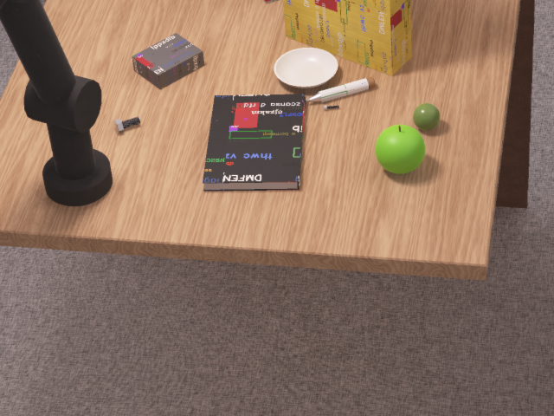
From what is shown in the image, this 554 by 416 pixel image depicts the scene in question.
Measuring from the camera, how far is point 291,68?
2654 millimetres

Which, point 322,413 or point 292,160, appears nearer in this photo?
point 292,160

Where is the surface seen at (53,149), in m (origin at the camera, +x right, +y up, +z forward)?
(-0.312, 0.081, 2.427)

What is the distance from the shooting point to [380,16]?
8.427 ft

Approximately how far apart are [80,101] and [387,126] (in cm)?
46.9

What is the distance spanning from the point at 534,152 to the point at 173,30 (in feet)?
3.55

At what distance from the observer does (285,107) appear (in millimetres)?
2566

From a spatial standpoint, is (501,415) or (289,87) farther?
(501,415)

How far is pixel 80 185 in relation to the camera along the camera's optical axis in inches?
95.96

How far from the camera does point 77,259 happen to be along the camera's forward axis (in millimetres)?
3427

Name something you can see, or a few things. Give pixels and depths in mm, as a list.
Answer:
- marker (344, 90): 2591 mm
- bolt (125, 124): 2570 mm

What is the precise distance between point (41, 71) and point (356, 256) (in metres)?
0.49

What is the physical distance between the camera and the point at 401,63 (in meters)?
2.64

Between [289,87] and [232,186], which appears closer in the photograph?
[232,186]

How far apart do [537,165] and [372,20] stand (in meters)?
1.05

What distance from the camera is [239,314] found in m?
3.28

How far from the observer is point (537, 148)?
11.752 feet

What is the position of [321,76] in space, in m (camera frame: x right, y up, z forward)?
(0.067, 0.198, 2.635)
